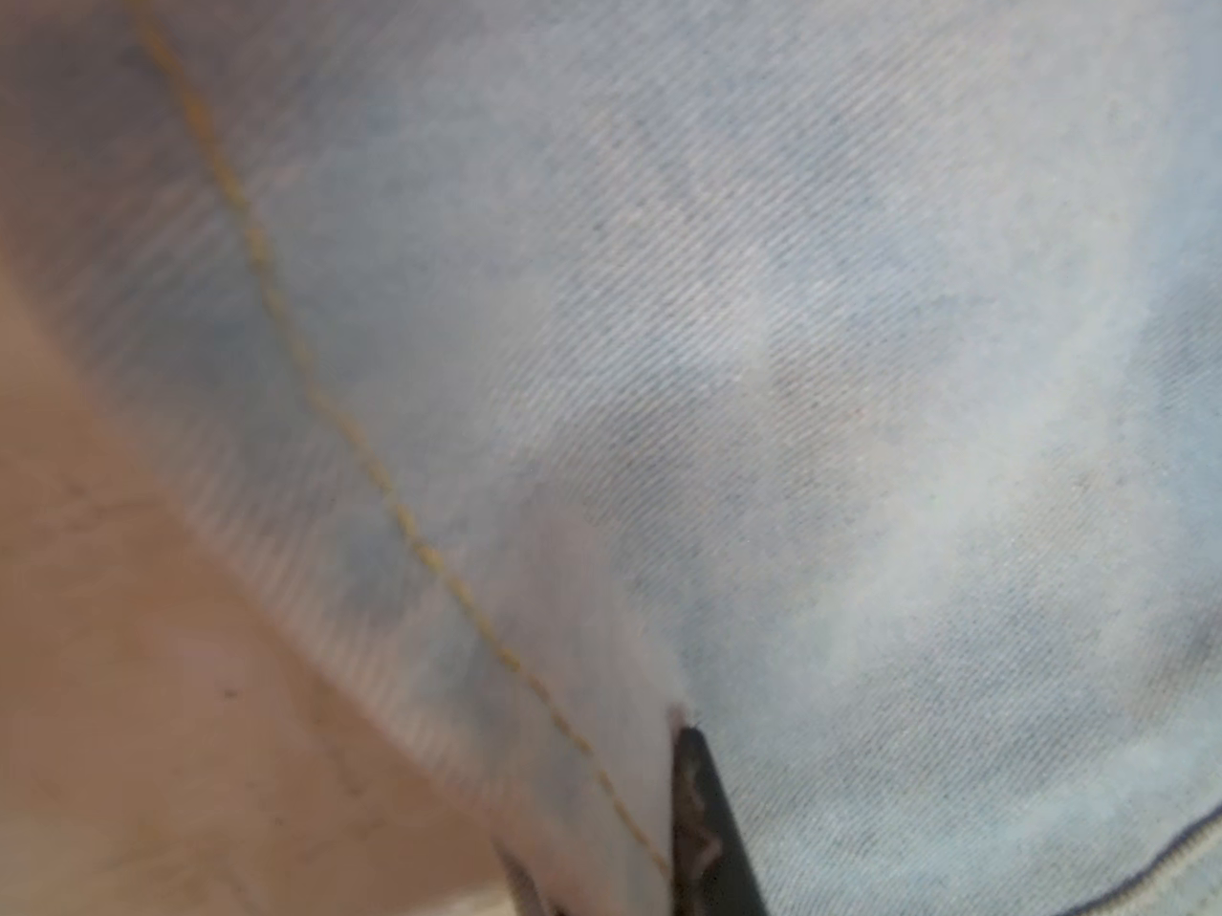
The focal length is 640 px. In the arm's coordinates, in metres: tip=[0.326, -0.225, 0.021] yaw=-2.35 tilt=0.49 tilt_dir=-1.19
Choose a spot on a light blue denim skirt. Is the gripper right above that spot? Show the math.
Light blue denim skirt: pixel (848, 329)
Going straight down, the gripper lands at: (665, 757)
Offset right in the image ≈ 0.022 m
Offset up in the image ≈ 0.059 m
Image right, in the arm's axes = (cos(yaw), sin(yaw)) = (cos(-2.35), sin(-2.35)) = (-0.703, -0.711)
Image up, in the arm's axes = (-sin(yaw), cos(yaw)) = (0.711, -0.703)
Move = offset right * image right + offset up * image up = 0.022 * (-0.703, -0.711) + 0.059 * (0.711, -0.703) = (0.026, -0.057) m
New position = tip + move = (0.326, -0.225) + (0.026, -0.057) = (0.352, -0.282) m
Distance to move = sqrt(0.026^2 + (-0.057)^2) = 0.063 m
Lined up (within 0.02 m)? 0.063 >= 0.02, so no
